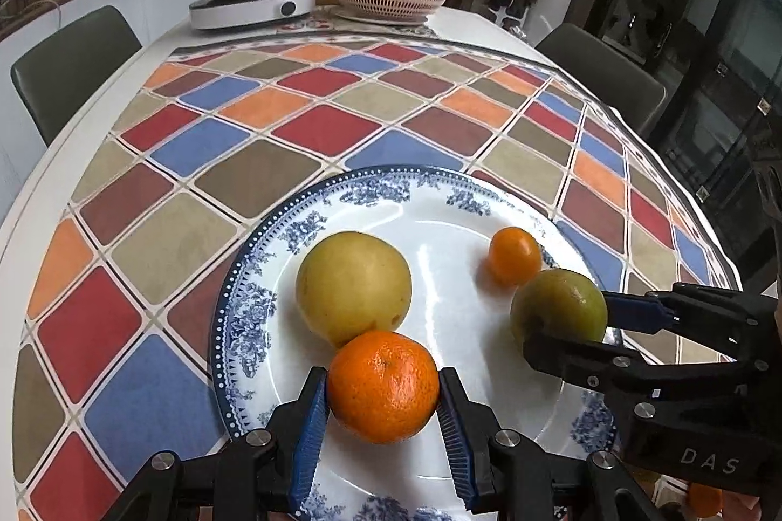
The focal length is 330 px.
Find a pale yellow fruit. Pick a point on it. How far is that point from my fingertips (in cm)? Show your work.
Where the fingertips would meet: pixel (381, 378), depth: about 13.1 cm
Pale yellow fruit: pixel (354, 287), depth: about 12.0 cm
Forward = object depth - fingertip depth = 12.0 - 13.1 = -1.1 cm
Right of the fingertips: about -1.0 cm
Down from the fingertips: about -3.7 cm
Total distance = sqrt(forward^2 + right^2 + down^2) = sqrt((-1.1)^2 + (-1.0)^2 + (-3.7)^2) = 4.0 cm
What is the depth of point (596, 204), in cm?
24.8
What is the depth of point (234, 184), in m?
0.198
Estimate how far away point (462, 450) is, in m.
0.077
